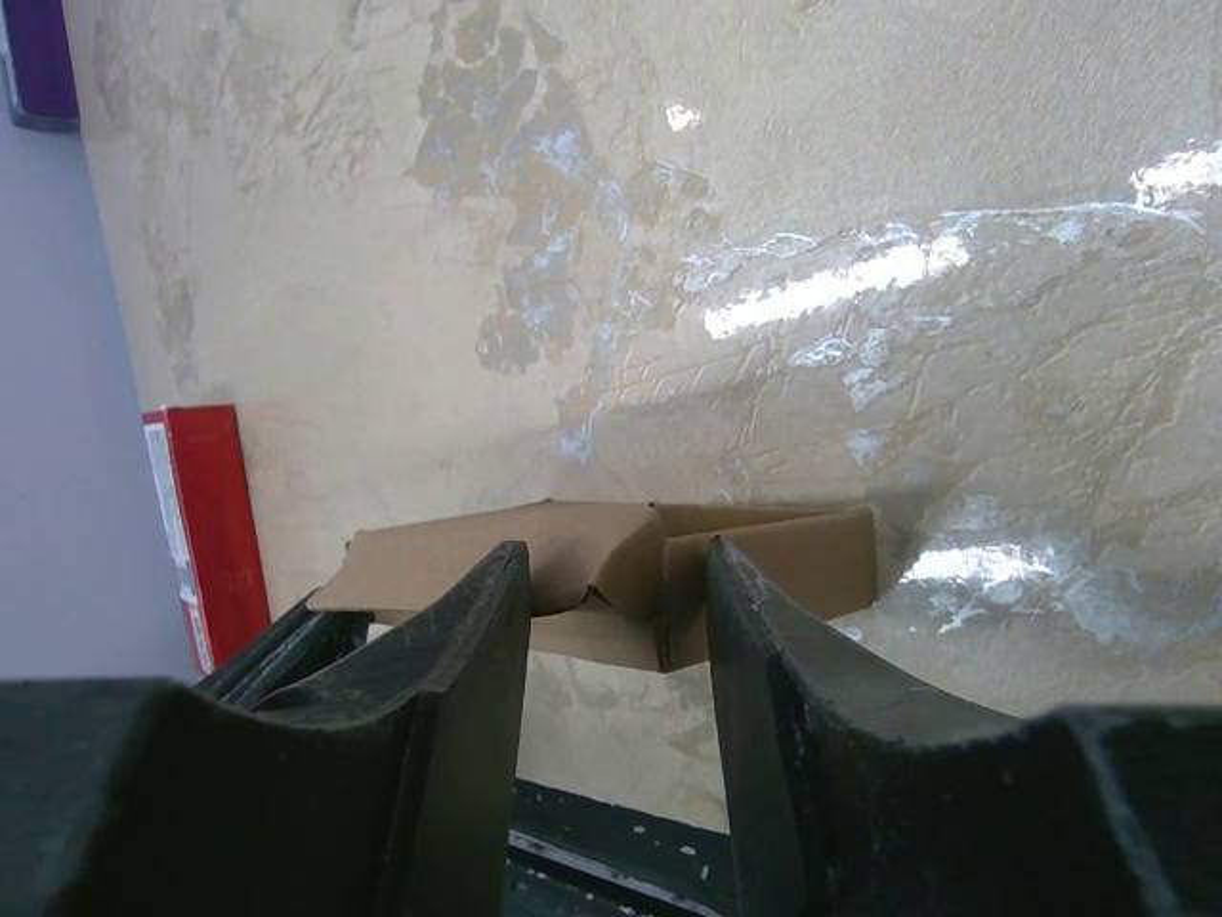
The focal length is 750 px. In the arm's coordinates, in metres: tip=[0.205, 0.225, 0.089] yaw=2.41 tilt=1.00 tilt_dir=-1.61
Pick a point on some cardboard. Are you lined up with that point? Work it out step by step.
Cardboard: at (613, 564)
Spot straight below the gripper: (618, 560)
Offset right in the picture ≈ 0.004 m
Offset up in the picture ≈ 0.001 m
Picture right, in the arm's axes = (cos(yaw), sin(yaw)) = (cos(2.41), sin(2.41)) = (-0.744, 0.668)
Picture up, in the arm's axes = (-sin(yaw), cos(yaw)) = (-0.668, -0.744)
Move = offset right × picture right + offset up × picture up = 0.004 × (-0.744, 0.668) + 0.001 × (-0.668, -0.744) = (-0.004, 0.002) m
Goal = tip + move = (0.205, 0.225) + (-0.004, 0.002) = (0.201, 0.227) m
Distance to move = √((-0.004)² + 0.002²) = 0.004 m
Lined up (within 0.02 m)? 0.004 < 0.02, so yes
